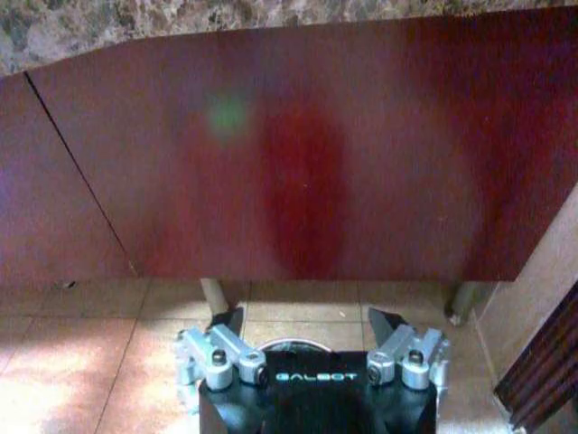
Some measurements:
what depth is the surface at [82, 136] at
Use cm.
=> Approximately 42.7 cm.
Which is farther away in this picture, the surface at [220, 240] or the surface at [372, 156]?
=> I think the surface at [220, 240].
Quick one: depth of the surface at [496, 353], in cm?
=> It's about 65.1 cm away.
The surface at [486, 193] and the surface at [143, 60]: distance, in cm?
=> About 50.7 cm.
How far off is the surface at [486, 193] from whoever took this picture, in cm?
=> Approximately 45.5 cm.
